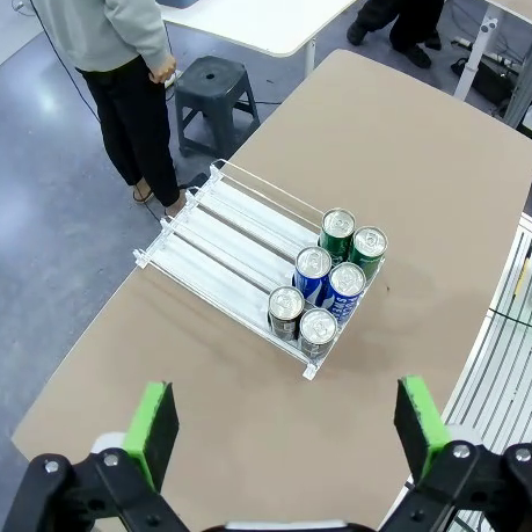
Please work out how wide the black-and-silver can near (286, 305) is.
=> About 1.8 inches
need distance the blue-and-white can near (345, 289) to the black-and-silver can near (286, 305)
=> About 3.4 inches
please estimate depth for the blue-and-white can near (345, 289)
=> About 22.6 inches
